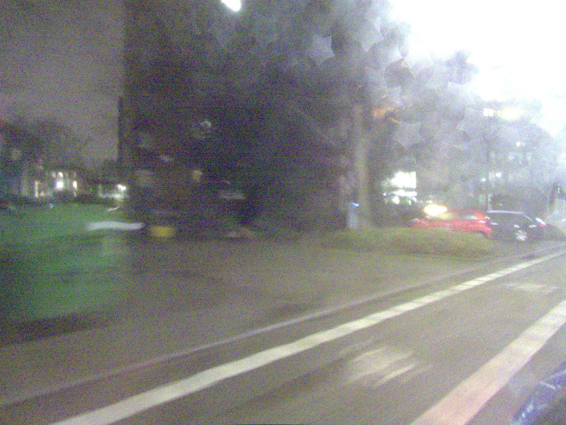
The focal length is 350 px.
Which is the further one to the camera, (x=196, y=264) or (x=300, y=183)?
(x=300, y=183)

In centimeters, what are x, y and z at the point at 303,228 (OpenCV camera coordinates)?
(95, 72, 1686)

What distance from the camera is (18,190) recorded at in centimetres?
5828

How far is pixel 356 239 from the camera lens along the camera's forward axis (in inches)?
477

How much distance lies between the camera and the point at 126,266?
8516mm

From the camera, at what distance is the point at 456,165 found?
53319 mm

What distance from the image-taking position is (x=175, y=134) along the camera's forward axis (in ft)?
69.7

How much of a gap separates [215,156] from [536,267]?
12.1 meters

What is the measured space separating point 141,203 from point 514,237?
23363 mm

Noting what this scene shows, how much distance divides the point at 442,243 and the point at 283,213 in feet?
23.8

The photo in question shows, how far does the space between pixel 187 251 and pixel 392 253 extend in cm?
647

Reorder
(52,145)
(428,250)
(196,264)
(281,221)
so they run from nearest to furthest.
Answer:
(196,264)
(428,250)
(281,221)
(52,145)

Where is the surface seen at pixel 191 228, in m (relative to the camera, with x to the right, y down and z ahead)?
(-4.68, 0.77, 17.82)

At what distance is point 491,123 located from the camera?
63.5 metres

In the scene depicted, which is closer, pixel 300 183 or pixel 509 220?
pixel 300 183

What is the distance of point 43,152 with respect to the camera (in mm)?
66926

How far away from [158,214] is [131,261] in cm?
1266

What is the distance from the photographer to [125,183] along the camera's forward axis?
108ft

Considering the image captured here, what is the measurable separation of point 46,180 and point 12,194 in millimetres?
7307

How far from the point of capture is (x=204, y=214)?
18081mm

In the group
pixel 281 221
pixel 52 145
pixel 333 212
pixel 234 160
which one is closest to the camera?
pixel 234 160

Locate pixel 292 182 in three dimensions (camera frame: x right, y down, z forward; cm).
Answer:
(36, -119, 1458)

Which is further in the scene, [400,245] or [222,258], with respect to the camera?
[400,245]
